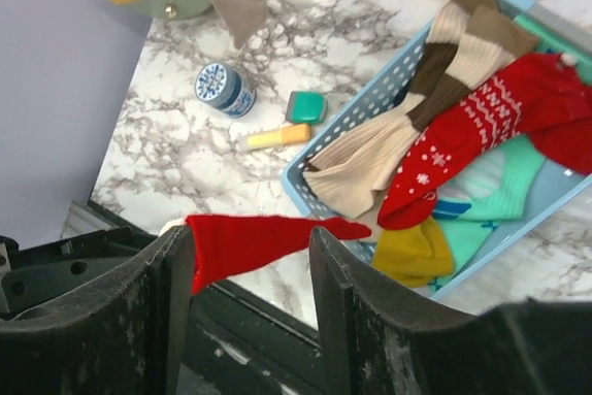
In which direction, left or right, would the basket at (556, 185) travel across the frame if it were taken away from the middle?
Right.
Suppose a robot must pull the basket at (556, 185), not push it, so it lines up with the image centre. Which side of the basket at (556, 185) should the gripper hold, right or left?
Left.
